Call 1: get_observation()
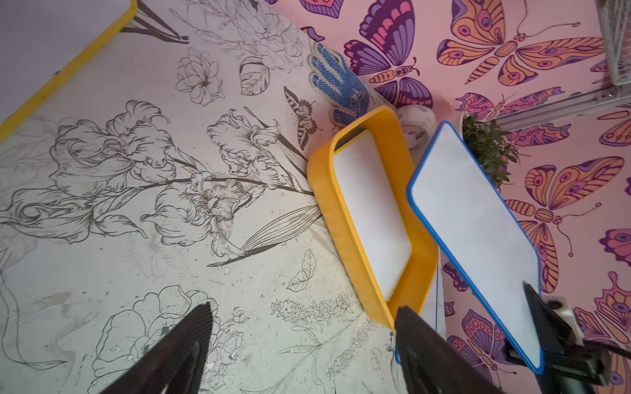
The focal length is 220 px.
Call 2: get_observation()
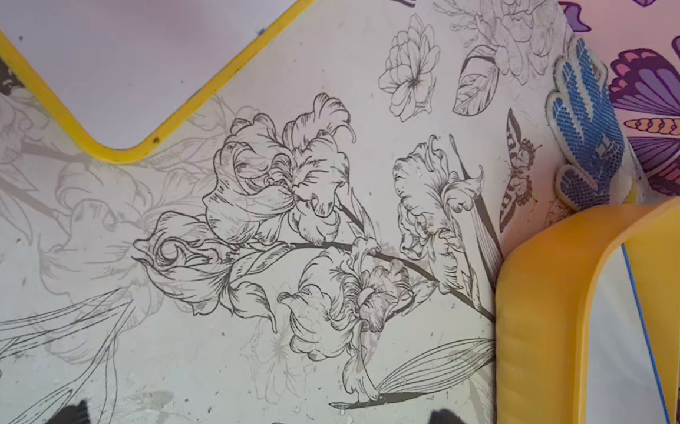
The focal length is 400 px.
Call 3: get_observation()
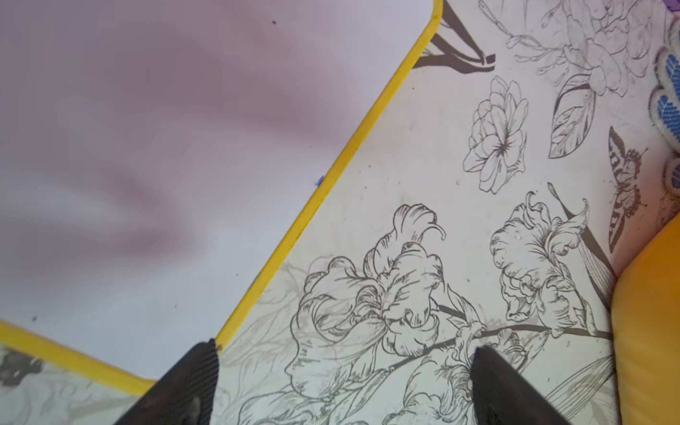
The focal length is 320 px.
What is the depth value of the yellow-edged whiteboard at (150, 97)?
About 0.113 m.

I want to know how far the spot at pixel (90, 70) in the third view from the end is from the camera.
About 0.202 m.

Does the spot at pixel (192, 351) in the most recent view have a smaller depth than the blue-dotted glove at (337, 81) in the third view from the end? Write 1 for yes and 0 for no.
1

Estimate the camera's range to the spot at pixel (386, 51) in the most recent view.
About 0.150 m.

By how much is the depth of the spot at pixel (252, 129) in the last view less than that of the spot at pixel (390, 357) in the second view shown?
0.160 m.

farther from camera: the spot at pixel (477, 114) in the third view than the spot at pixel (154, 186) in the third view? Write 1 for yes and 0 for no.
1

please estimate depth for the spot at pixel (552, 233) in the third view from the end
About 0.559 m.

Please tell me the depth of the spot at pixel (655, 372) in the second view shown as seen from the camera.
About 0.509 m.

